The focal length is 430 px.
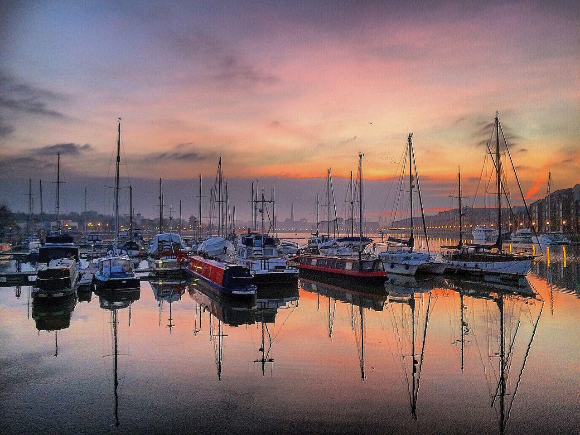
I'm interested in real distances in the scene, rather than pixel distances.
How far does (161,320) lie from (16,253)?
63.5 metres

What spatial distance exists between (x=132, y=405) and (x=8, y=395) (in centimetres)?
432

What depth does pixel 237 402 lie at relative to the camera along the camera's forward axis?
13.5m

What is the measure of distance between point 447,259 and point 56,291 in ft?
137

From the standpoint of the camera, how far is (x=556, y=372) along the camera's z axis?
1644 centimetres

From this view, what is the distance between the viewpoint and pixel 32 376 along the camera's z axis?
15.9 m

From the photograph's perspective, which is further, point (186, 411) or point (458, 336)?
point (458, 336)

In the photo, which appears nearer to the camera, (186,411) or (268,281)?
(186,411)

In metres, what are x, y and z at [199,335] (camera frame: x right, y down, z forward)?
(-4.69, 6.15, 22.55)

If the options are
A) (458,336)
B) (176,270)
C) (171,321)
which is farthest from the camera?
(176,270)

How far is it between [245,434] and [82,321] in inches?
725

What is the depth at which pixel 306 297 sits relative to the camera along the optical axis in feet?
121

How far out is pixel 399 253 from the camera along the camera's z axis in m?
50.8

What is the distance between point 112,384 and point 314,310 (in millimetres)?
17118

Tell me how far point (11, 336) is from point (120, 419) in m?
13.7

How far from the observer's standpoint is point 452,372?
1634 centimetres

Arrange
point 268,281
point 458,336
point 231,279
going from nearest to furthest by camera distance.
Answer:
point 458,336
point 231,279
point 268,281

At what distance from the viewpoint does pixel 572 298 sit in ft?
108

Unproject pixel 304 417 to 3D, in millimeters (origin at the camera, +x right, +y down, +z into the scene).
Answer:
(405, 5659, 12320)

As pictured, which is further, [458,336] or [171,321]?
[171,321]

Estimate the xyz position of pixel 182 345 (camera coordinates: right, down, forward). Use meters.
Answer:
(-5.08, 6.07, 20.59)

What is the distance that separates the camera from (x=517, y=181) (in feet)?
165

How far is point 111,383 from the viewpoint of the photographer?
15.4 m
